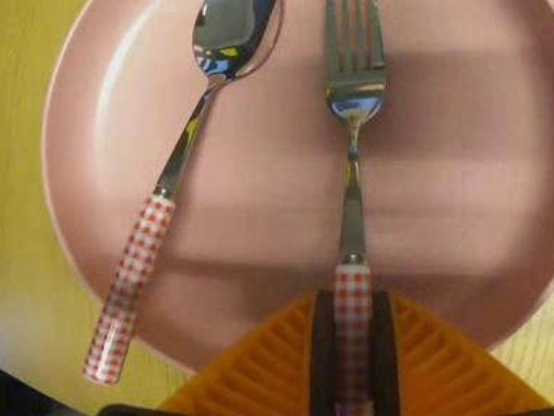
Would you say the pink plate at (490, 161) lies more than 30 centimetres from where the camera is? (yes/no)
no

How far from the camera would you say the fork at (355, 89) is (cm)?
14.9 centimetres

Along the viewing direction, how far away is the spoon at (212, 89) (cm)?
17.2 centimetres

What is the depth value of the spot at pixel (252, 84) (cm)?
17.0 centimetres

Say whether the spot at pixel (133, 99) sits closer to the lens than the spot at pixel (59, 393) does. (yes/no)
yes

At what distance from the camera does the spot at pixel (456, 66) appear (cm)?
14.5 centimetres

Need to know the nearer one: the spot at pixel (225, 222) or the spot at pixel (302, 341).
the spot at pixel (302, 341)

I need the actual distance from the fork at (355, 89) to the spoon at (212, 89), not the on-screen one. (in cm)
5.6 centimetres

